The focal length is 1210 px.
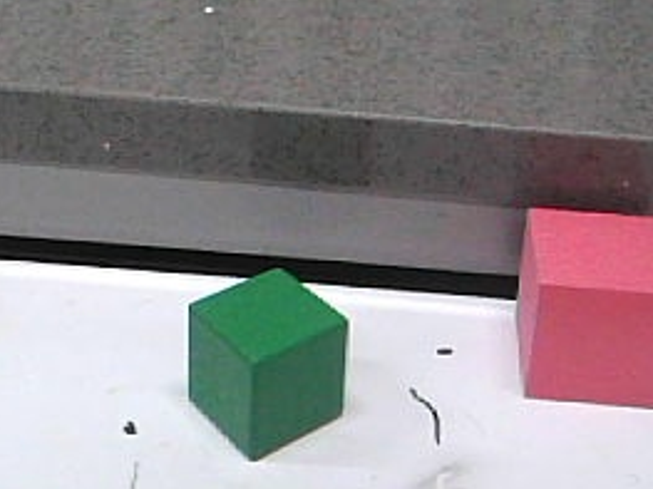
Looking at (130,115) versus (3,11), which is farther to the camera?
(3,11)

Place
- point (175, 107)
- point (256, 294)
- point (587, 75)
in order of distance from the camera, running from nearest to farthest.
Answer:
point (256, 294) < point (175, 107) < point (587, 75)

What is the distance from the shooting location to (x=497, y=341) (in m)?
0.575

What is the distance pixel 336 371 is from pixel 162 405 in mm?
77

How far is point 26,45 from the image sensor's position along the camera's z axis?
23.61 inches

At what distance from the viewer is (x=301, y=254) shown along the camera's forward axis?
60.4 cm

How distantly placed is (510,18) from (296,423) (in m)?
0.272

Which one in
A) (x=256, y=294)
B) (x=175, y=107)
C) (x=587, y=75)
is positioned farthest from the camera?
(x=587, y=75)

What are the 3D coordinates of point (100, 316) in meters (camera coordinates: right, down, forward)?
(-0.105, 0.032, 0.577)

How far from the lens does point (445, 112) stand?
0.559 meters

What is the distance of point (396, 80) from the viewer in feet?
1.927

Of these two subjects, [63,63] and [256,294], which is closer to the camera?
[256,294]

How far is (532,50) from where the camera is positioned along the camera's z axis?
623mm

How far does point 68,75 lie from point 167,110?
5.2 cm

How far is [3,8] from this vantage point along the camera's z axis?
63.7cm

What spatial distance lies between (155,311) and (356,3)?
8.22 inches

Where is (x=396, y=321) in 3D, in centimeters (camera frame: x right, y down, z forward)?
(3.3, 3.6, 58.4)

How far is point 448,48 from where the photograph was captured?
62.1 centimetres

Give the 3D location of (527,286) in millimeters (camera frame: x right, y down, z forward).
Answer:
(89, 18, 546)

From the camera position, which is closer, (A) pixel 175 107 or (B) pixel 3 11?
(A) pixel 175 107

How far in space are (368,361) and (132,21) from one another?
220 mm

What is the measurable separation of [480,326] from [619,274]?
8.7 cm

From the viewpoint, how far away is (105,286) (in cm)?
59.7
